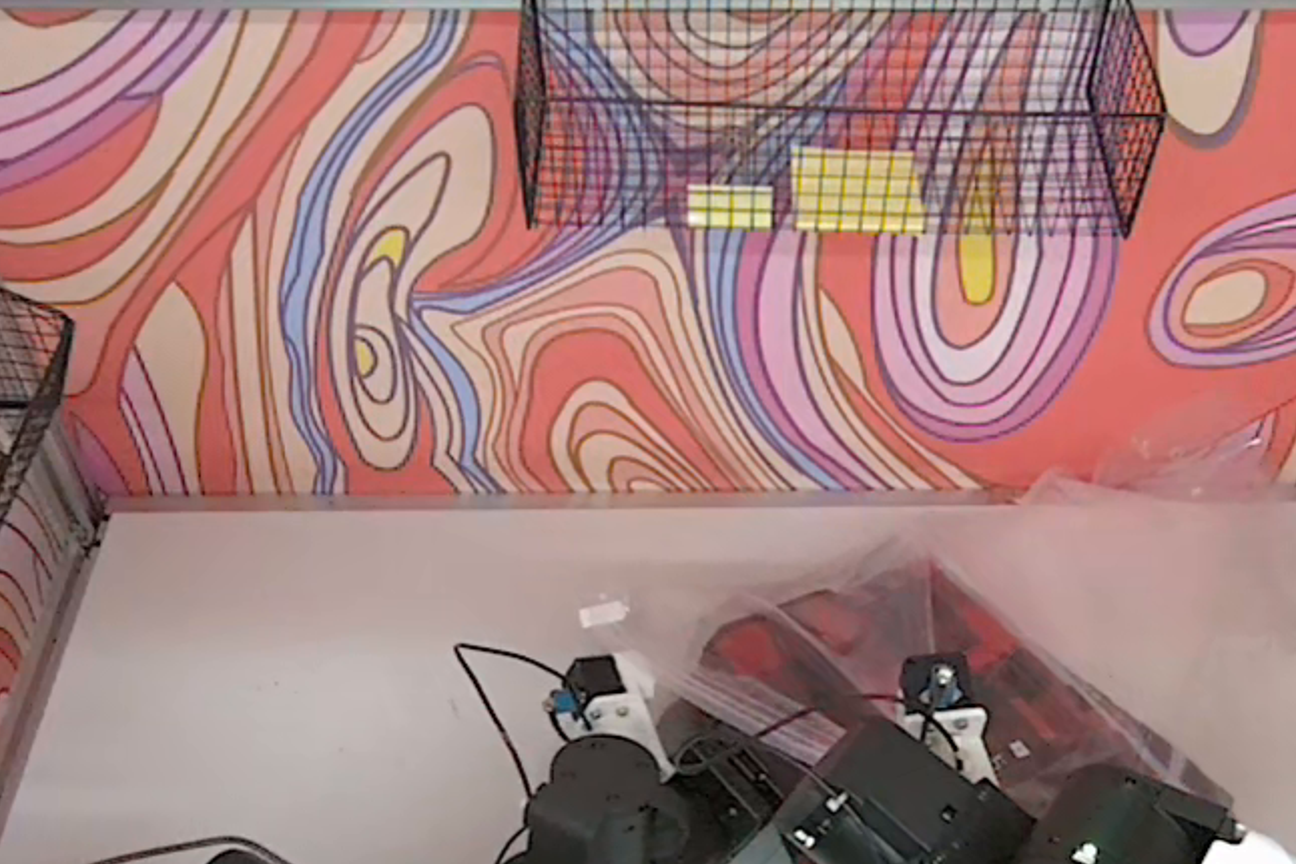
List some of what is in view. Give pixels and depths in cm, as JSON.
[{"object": "clear plastic vacuum bag", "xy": [949, 796], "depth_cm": 57.8}]
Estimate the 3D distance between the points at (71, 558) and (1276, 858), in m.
1.063
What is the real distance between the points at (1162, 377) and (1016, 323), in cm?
13.4
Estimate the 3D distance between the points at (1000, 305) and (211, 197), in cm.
59.2
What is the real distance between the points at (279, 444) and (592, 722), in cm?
50.8
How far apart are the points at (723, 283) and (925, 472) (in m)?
0.257
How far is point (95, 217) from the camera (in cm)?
106.5
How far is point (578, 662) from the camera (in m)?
0.884
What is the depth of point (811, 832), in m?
0.592
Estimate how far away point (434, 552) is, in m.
1.259
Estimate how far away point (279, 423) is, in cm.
120.9
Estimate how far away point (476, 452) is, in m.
1.230
